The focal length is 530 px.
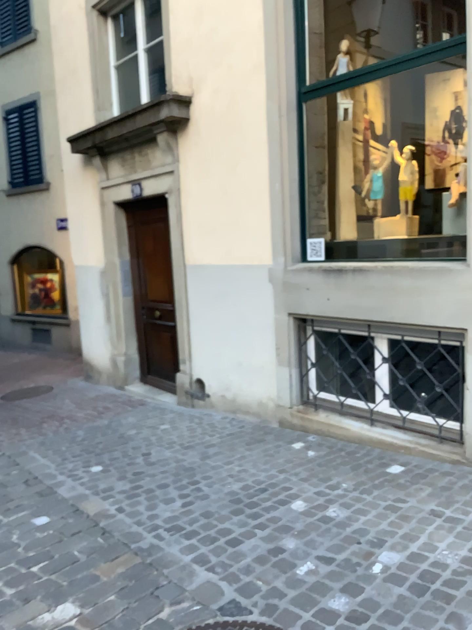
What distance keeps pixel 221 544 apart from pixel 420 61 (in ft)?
10.6

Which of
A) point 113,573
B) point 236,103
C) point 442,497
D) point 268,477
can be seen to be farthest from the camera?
point 236,103

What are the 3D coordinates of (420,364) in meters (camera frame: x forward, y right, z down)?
(3.69, 1.29, 0.39)

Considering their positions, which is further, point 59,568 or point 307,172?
point 307,172

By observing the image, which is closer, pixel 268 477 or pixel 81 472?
pixel 268 477

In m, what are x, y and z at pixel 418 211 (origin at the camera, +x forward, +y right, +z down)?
(3.94, 1.36, -0.72)

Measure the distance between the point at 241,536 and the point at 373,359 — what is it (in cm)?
177

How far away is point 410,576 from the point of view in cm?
230

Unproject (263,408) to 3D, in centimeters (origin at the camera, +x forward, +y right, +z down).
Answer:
(483, 26, 92)

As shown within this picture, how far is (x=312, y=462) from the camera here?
3664 mm

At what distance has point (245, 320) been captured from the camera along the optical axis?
16.0ft

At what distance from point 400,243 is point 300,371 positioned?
137 cm

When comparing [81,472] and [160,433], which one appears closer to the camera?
[81,472]

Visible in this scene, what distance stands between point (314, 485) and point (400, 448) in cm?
80

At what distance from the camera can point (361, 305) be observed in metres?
3.85

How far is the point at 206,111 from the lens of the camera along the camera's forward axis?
496 cm

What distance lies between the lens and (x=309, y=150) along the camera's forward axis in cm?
485

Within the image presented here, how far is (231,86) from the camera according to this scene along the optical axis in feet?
15.2

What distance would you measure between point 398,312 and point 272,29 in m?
2.47

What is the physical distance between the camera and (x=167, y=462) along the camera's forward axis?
3.95m

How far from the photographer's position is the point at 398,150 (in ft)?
13.6

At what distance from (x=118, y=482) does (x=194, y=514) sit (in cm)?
81

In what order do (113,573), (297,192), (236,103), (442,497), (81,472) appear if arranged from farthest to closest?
(236,103)
(297,192)
(81,472)
(442,497)
(113,573)
